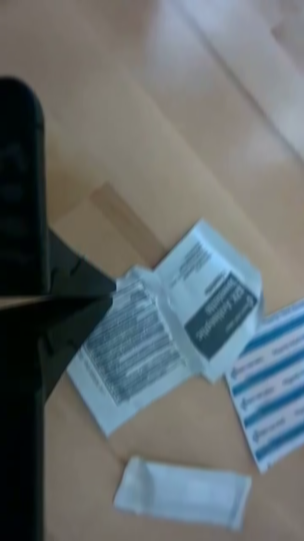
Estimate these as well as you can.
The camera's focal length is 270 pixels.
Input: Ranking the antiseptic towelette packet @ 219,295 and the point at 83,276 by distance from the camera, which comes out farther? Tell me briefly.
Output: The antiseptic towelette packet @ 219,295 is the farther one.
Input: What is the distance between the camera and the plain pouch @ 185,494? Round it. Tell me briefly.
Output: Roughly 5 inches from the viewpoint.
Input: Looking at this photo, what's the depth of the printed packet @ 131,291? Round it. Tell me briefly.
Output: That's 5 inches.
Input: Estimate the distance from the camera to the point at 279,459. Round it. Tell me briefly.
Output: I'd estimate 5 inches.
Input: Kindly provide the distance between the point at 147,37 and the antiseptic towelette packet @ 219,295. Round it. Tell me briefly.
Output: Around 5 inches.
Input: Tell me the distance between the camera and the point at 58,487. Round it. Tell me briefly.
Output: About 4 inches from the camera.
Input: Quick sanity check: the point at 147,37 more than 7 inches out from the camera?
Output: No.
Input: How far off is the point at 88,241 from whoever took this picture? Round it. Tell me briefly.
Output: Estimated at 5 inches.
